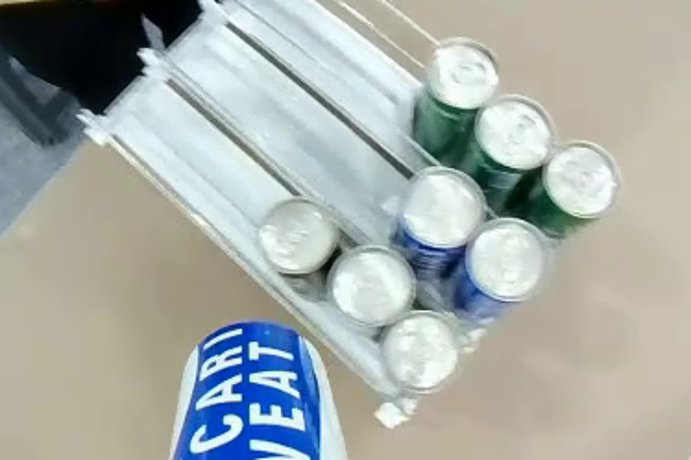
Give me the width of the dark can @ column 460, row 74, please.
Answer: 37 mm
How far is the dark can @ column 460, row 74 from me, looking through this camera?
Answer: 404 mm
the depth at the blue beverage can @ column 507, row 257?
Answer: 387 mm
